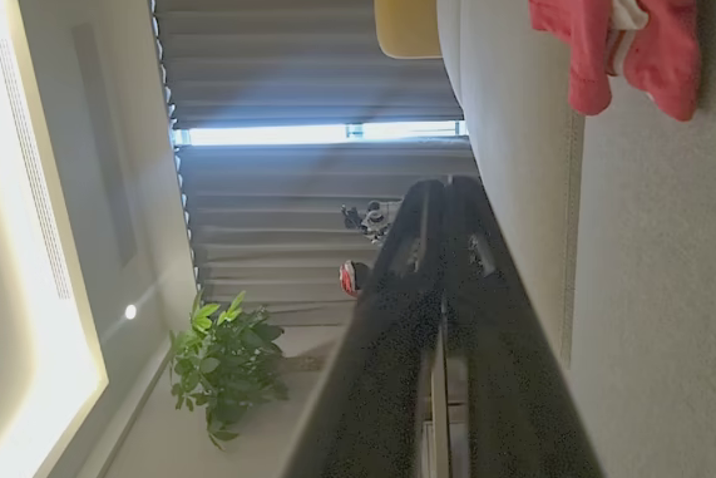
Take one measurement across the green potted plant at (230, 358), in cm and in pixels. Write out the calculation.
Real span ≈ 71.9 cm
Edges: (177, 404), (271, 324)
Apparent span = √((271 - 177)² + (404 - 324)²) = 123 px
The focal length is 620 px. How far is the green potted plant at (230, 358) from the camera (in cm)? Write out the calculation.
Depth = focal length × real span / apparent span = 620 × 71.9 / 123 = 362.4 cm
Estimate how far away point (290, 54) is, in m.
3.867
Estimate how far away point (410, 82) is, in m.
3.939
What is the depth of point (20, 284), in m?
3.105
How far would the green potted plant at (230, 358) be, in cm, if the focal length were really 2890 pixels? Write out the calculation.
Depth = focal length × real span / apparent span = 2890 × 71.9 / 123 = 1689.4 cm
